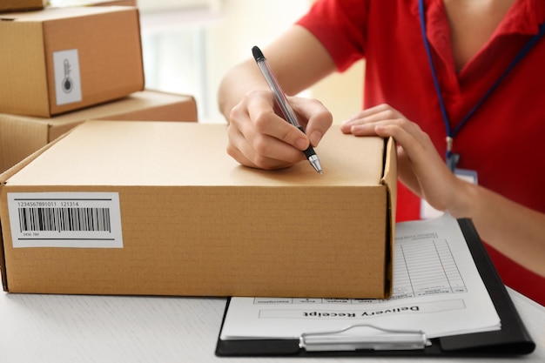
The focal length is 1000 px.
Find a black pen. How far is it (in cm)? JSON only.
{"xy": [284, 103], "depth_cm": 88.3}
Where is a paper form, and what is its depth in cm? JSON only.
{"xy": [412, 304], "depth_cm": 80.1}
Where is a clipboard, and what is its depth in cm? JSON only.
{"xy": [408, 339], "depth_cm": 75.2}
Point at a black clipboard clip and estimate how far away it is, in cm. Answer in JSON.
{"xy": [363, 339], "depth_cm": 75.4}
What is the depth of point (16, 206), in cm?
81.8
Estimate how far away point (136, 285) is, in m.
0.834
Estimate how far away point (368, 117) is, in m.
0.948
